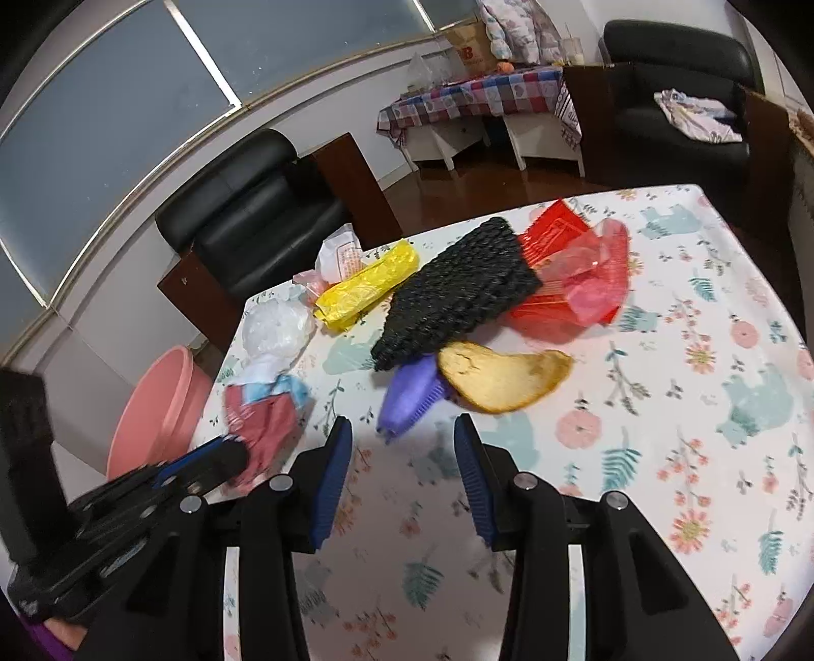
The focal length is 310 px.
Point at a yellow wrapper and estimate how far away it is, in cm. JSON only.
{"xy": [340, 306], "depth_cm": 23.2}
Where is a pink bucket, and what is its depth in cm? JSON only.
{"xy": [173, 416], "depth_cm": 23.5}
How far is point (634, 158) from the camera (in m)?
0.78
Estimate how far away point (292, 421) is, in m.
0.17
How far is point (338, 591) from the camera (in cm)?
12.4
